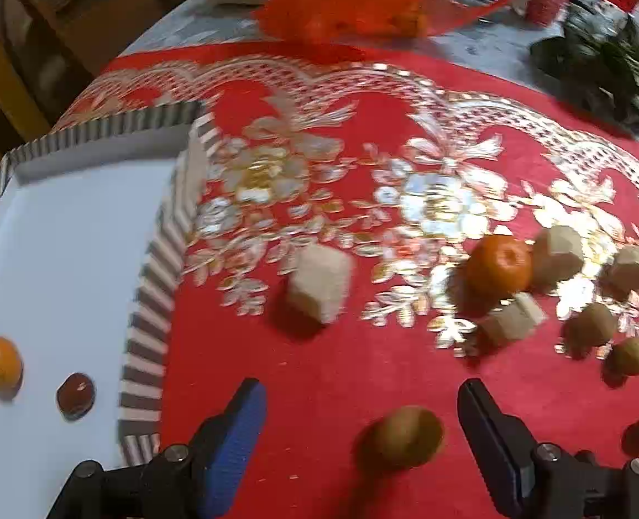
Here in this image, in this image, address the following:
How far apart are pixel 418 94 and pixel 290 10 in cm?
14.1

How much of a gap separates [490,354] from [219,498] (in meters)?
0.14

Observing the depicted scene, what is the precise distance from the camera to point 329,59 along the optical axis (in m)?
0.26

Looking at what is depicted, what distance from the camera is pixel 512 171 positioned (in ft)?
0.65

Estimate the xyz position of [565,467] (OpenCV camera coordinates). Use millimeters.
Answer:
(57, 49, 53)

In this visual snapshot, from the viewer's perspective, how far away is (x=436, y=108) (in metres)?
0.23

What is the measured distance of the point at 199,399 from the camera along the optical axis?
14.4 cm

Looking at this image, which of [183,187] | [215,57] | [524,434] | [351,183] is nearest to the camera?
[524,434]

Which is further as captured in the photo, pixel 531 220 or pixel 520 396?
pixel 531 220

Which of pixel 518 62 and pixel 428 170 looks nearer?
pixel 428 170

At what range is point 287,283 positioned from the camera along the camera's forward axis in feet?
0.55

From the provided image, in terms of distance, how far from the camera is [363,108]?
225 mm

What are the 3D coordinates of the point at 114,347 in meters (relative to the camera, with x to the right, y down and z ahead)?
(-0.112, 0.044, 0.155)

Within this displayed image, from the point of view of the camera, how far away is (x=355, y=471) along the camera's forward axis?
0.416 ft

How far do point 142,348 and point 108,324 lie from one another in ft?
0.17

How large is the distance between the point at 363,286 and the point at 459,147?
121mm

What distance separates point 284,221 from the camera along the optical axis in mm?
185

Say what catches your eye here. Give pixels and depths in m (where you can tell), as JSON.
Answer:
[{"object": "red date", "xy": [76, 393]}, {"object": "striped white tray", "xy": [150, 309], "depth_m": 0.138}, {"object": "small brown round fruit", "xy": [403, 438], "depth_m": 0.113}]
